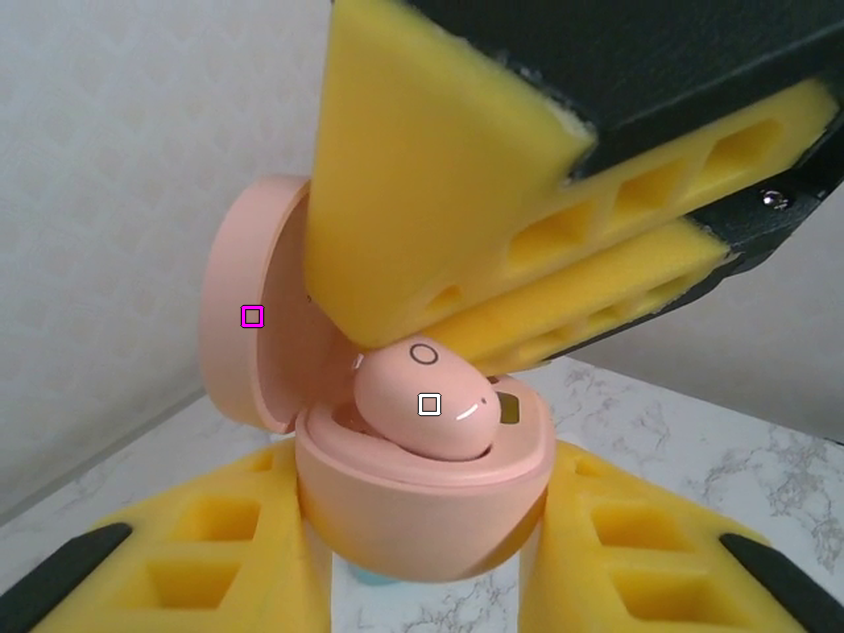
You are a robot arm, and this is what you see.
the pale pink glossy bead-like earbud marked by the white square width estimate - 14 millimeters.
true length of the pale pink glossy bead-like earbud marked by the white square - 20 millimeters.
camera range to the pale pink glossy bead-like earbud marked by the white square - 64 millimeters.
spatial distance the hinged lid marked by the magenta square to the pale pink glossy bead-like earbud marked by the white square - 24 millimeters.
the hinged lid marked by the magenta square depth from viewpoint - 62 millimeters.
